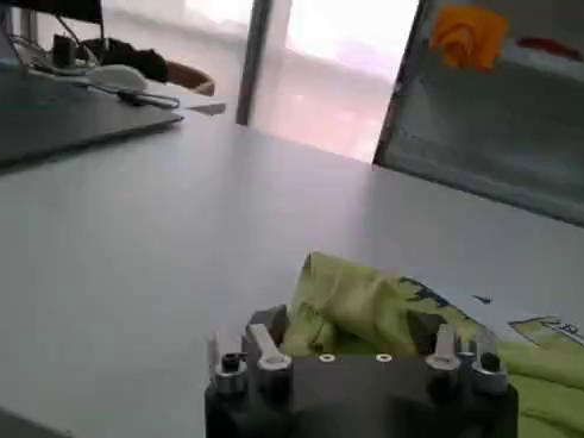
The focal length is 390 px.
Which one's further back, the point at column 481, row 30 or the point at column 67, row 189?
the point at column 481, row 30

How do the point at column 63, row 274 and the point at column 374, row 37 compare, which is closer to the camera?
the point at column 63, row 274

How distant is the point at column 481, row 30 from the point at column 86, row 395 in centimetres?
116.6cm

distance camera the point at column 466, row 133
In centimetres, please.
142.4cm

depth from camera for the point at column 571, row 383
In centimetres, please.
20.8cm

